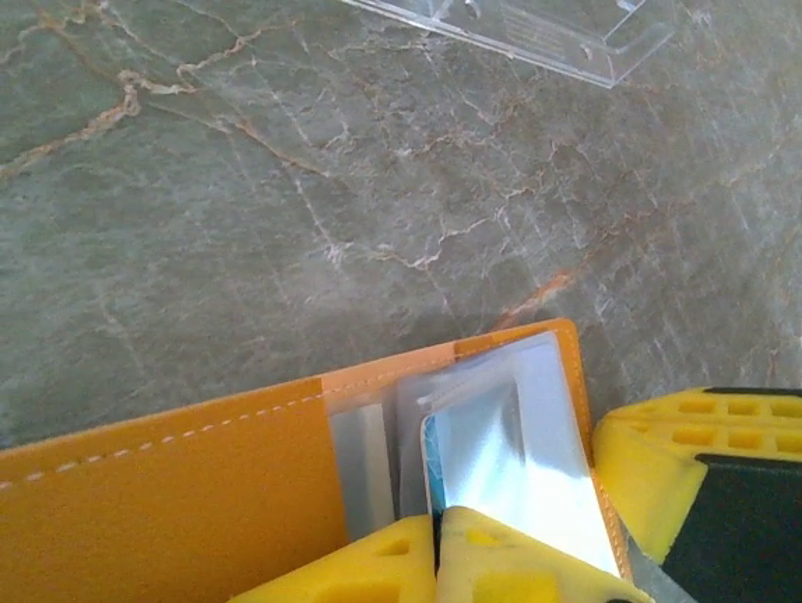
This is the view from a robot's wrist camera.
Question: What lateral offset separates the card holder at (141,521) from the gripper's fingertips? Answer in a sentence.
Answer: Relative to the jaws, the side-to-side position of the card holder at (141,521) is 51 millimeters to the left.

